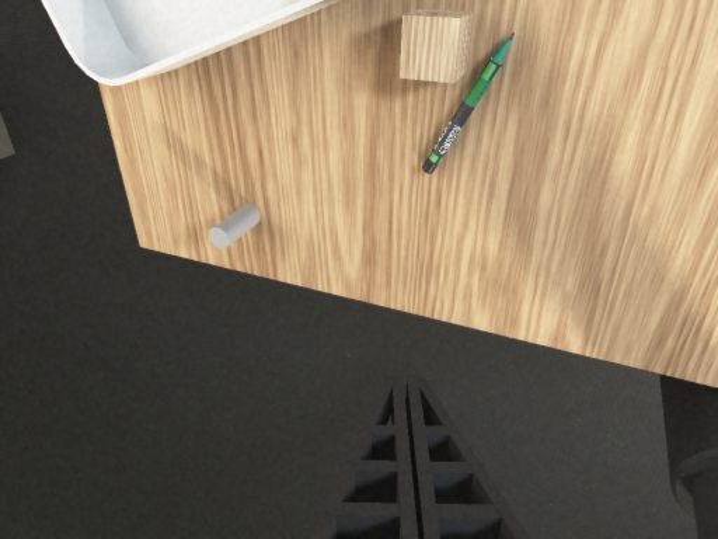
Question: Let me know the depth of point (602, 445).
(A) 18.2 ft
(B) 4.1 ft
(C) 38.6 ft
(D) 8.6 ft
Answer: (B)

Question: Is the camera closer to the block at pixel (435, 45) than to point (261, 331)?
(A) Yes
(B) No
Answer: (A)

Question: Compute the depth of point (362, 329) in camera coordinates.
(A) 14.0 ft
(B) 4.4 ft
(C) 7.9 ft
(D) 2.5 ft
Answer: (B)

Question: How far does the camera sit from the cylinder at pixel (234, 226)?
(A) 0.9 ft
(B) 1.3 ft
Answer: (B)

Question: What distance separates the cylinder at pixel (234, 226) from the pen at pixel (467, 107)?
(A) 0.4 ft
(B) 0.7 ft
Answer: (B)

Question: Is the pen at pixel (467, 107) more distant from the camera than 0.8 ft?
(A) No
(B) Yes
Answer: (B)

